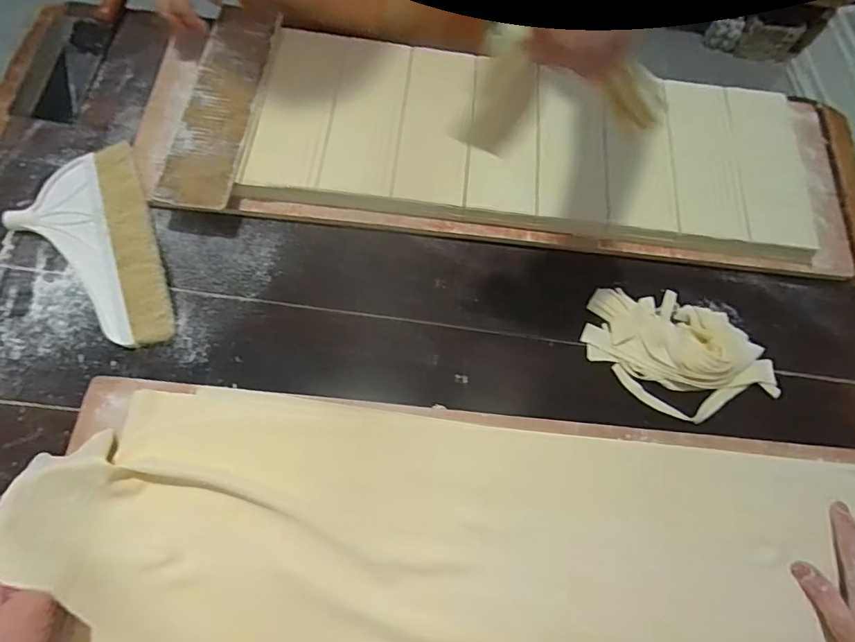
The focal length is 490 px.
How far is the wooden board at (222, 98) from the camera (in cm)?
65.3
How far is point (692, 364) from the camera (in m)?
0.600
